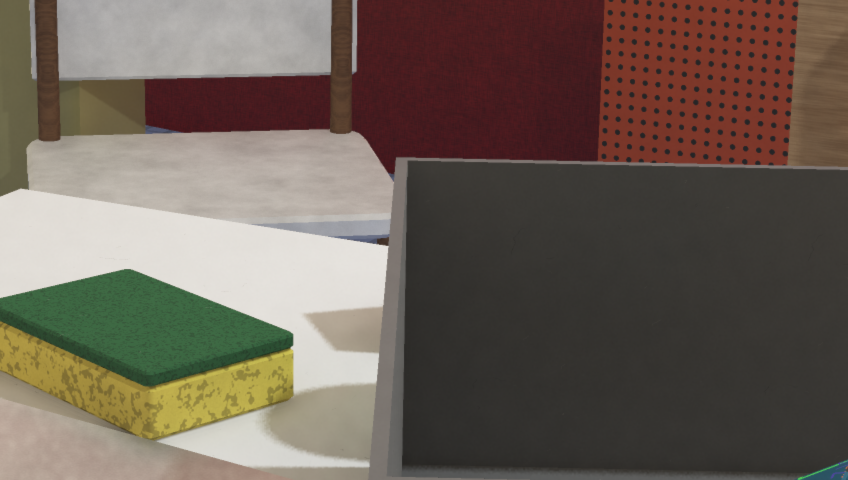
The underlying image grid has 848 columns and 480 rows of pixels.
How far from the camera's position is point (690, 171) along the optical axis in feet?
2.623

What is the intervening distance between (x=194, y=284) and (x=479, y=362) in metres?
0.260

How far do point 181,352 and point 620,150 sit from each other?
2991 millimetres

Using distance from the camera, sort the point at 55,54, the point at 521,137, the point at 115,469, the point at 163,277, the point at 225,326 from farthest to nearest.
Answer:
the point at 521,137
the point at 55,54
the point at 163,277
the point at 225,326
the point at 115,469

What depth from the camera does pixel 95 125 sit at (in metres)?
2.944

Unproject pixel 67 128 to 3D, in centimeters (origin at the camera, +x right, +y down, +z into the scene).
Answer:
(-46.6, -14.6, 292.1)

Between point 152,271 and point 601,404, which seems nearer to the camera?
point 601,404

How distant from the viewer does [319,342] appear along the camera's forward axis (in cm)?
97.1

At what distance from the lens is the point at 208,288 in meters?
1.041

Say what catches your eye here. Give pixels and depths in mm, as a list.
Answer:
- sponge (144, 353): 868 mm

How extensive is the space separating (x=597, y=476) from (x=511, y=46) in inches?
137.99

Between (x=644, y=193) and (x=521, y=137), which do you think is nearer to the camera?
(x=644, y=193)

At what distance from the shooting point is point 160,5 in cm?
286.3

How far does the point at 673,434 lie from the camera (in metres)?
0.828

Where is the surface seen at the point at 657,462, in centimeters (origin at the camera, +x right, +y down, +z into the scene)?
(8.7, 8.3, 83.2)

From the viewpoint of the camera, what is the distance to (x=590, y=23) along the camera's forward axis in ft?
13.736

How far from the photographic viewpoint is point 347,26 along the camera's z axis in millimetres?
2904

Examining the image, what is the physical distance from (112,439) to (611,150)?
304.4 cm
